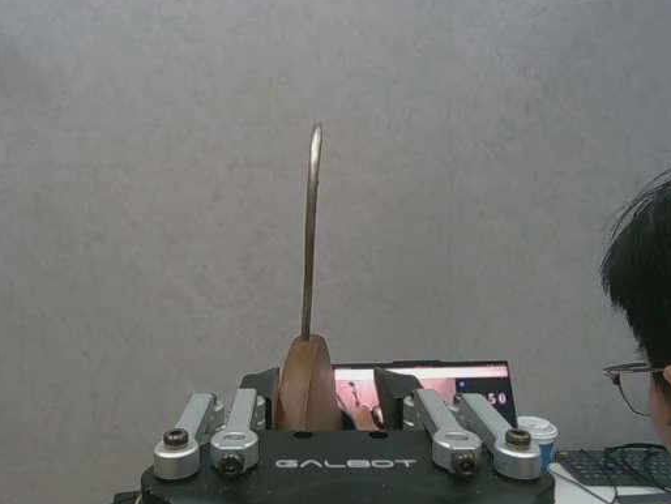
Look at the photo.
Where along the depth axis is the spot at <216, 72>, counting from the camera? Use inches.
Looks like 43.0 in.
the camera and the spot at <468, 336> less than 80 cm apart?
no
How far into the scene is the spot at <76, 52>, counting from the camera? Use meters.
I'd estimate 1.065 m.
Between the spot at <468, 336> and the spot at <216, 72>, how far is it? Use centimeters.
79.2 cm or so.
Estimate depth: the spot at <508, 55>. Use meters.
It's roughly 1.154 m from the lens.
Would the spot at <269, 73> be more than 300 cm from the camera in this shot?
no
